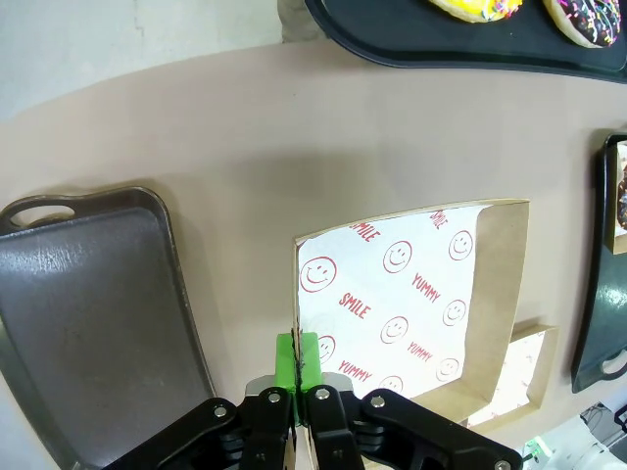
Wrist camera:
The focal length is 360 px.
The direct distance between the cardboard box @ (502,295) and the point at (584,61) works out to thirty-six centimetres.
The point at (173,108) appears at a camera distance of twenty-eight centimetres.
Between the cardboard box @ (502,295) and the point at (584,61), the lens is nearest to the cardboard box @ (502,295).
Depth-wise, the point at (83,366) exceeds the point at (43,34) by eight centimetres.
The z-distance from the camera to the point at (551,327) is thirty-eight centimetres.
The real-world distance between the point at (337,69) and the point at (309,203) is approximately thirteen centimetres.
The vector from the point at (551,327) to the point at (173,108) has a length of fifty centimetres.
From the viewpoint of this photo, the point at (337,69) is twenty-nine centimetres away.
